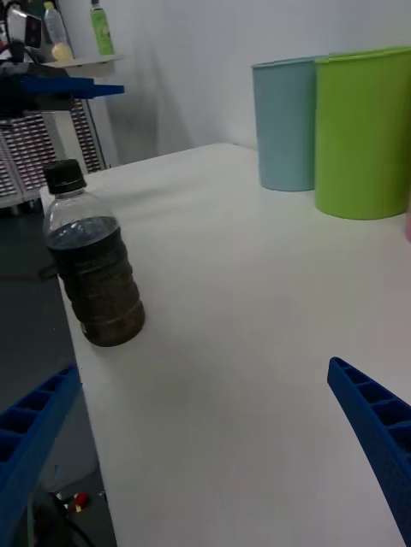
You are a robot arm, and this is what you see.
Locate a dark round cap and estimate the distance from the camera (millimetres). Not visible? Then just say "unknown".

x=62, y=176, 274 mm

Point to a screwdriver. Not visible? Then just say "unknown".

unknown

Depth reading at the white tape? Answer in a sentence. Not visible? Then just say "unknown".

unknown

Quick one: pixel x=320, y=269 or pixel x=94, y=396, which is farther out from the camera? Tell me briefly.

Pixel x=320, y=269.

